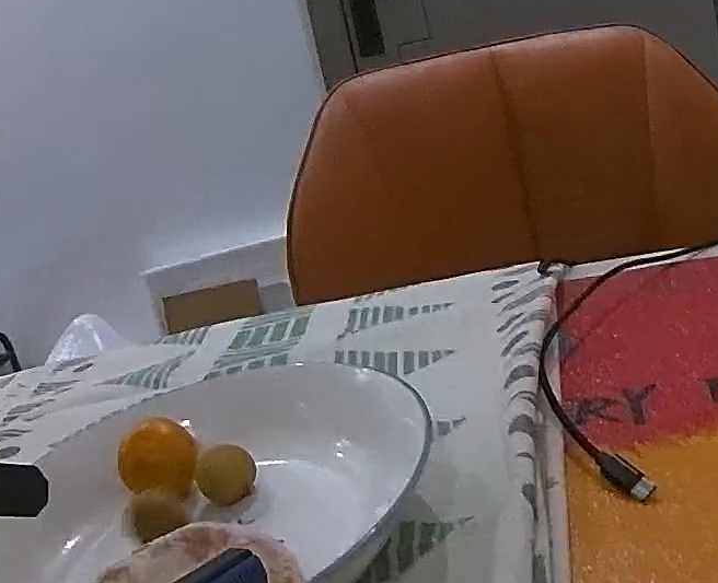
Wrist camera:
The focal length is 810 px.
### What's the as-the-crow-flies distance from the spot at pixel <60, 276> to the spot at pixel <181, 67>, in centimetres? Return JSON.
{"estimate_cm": 60.7}

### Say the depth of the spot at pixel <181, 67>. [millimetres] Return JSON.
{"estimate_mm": 1782}

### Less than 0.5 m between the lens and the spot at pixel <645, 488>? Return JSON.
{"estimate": true}

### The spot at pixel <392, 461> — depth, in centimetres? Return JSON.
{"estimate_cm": 30.4}

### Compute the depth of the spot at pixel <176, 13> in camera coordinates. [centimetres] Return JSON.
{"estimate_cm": 174.6}

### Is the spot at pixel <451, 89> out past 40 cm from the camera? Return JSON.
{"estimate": true}

